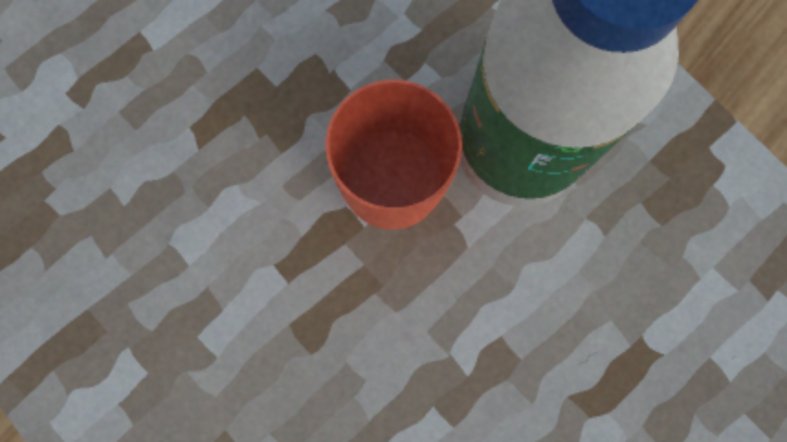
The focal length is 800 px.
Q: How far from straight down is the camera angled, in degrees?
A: 10
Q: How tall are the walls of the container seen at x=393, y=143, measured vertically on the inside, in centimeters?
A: 5
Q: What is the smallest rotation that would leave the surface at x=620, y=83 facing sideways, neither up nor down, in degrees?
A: 22
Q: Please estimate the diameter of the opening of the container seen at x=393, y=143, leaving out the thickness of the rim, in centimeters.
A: 4
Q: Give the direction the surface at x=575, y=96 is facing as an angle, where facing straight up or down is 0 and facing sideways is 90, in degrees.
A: 68
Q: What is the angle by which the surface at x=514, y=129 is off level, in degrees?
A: 90
